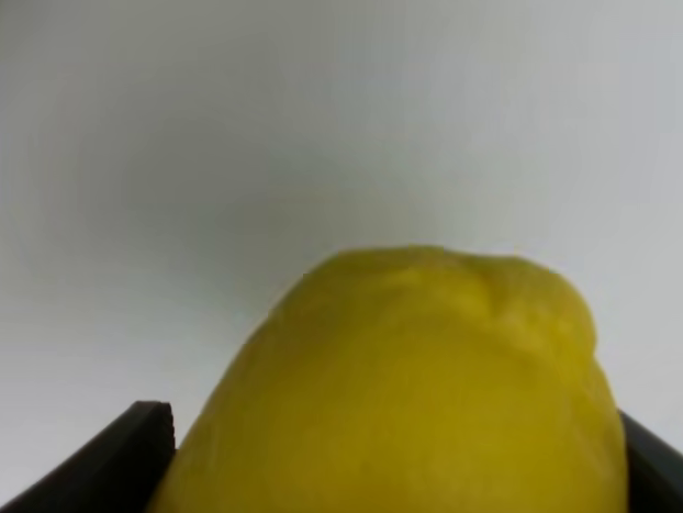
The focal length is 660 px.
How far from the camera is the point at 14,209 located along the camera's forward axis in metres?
0.155

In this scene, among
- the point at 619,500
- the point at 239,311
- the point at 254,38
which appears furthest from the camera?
the point at 239,311

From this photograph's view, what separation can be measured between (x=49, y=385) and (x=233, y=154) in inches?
3.05

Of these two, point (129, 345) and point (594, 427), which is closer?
point (594, 427)

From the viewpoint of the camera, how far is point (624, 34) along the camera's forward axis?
0.155 metres

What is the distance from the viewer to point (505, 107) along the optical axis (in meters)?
0.157

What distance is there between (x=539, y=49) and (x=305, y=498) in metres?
0.115

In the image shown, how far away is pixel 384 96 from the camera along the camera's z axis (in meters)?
0.154

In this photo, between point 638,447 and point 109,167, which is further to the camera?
point 109,167

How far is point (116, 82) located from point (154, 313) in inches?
2.22

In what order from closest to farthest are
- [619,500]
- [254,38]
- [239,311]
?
1. [619,500]
2. [254,38]
3. [239,311]

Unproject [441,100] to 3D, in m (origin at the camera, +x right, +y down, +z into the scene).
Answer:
(0.023, -0.036, 0.155)

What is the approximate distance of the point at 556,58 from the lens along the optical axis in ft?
0.508

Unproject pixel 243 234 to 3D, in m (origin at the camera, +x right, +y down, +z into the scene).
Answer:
(-0.024, -0.005, 0.162)

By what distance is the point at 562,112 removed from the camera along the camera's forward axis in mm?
159

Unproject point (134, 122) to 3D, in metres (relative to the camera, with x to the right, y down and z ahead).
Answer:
(-0.046, -0.030, 0.150)

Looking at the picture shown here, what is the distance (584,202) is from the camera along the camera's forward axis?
0.167 metres

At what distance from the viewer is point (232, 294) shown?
0.168 meters

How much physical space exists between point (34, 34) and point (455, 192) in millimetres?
100

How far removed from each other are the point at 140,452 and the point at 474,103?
0.345 ft

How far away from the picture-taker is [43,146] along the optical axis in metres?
0.150
